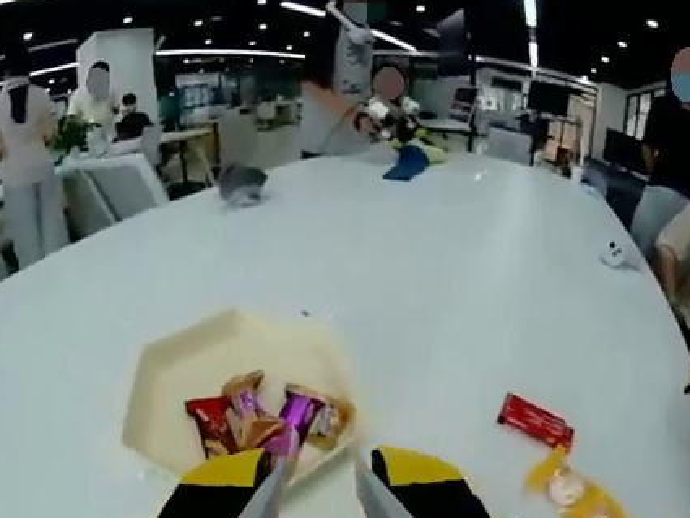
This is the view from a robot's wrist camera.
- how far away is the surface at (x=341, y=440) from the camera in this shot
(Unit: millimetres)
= 233
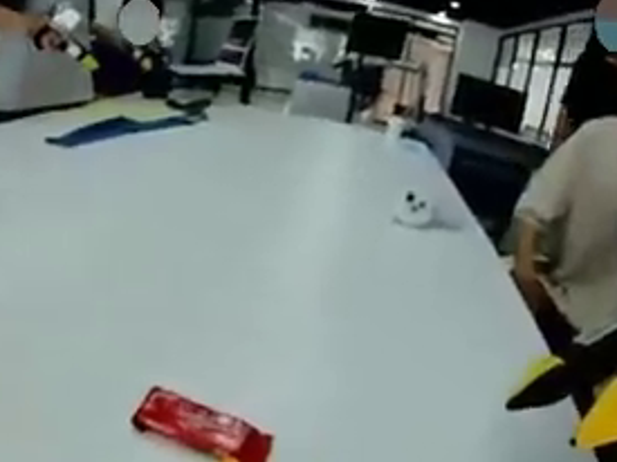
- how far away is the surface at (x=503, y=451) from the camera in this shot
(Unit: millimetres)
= 296
